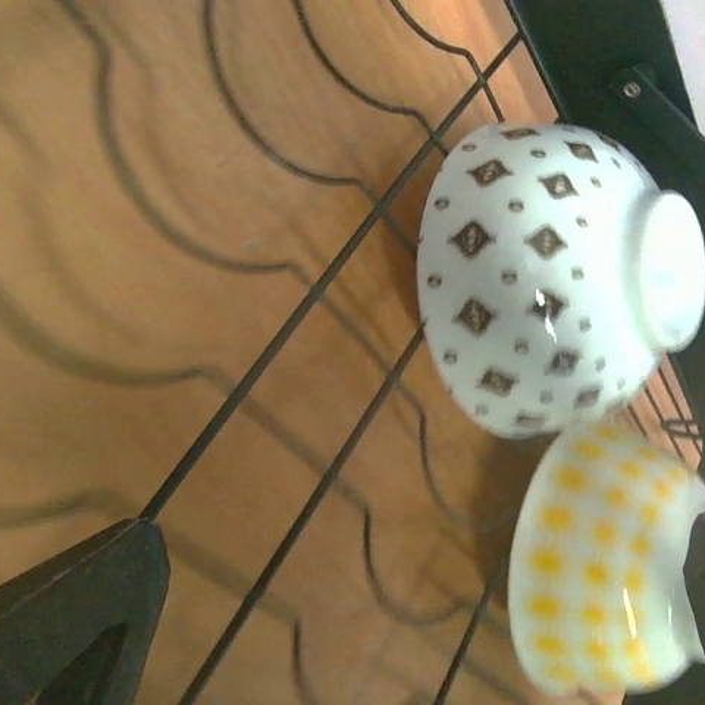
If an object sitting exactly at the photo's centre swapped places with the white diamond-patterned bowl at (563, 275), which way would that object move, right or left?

right

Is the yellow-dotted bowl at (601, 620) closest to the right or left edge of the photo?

right

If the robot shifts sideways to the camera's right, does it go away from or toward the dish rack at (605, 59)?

toward

